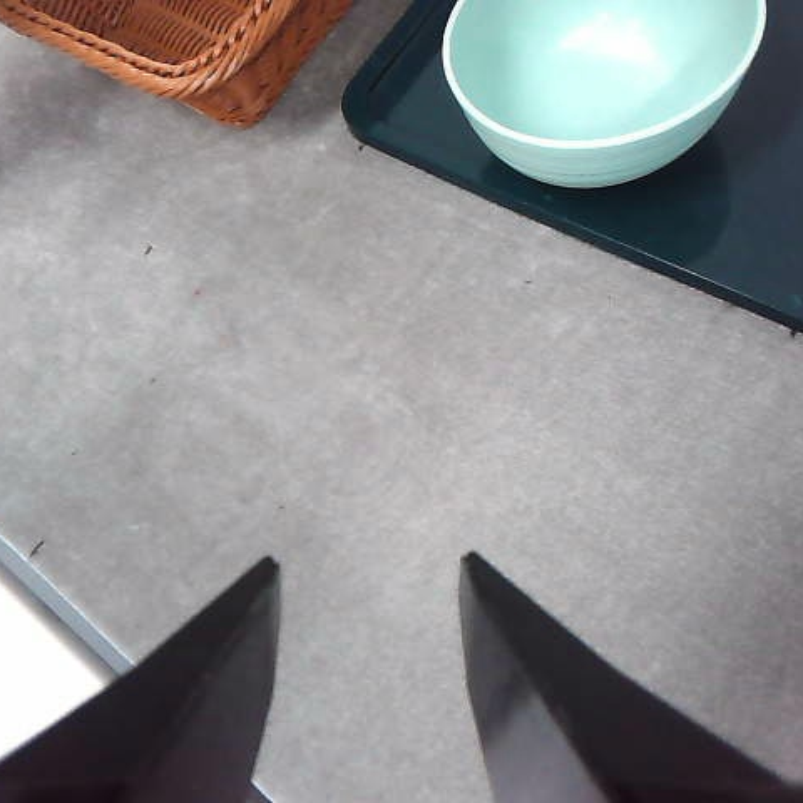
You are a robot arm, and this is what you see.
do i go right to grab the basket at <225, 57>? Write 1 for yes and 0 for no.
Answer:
0
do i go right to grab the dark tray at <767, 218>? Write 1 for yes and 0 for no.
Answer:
1
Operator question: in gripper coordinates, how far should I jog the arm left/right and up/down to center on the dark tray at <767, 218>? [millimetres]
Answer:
159 millimetres right, then 30 millimetres up
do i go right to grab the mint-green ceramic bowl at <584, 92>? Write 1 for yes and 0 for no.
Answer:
1
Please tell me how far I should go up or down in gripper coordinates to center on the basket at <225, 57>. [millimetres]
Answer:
92 millimetres up
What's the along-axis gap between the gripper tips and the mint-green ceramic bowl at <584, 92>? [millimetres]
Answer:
269 millimetres
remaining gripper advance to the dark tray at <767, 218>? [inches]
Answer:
8.0 inches
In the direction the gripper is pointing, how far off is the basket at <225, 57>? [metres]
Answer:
0.270 metres
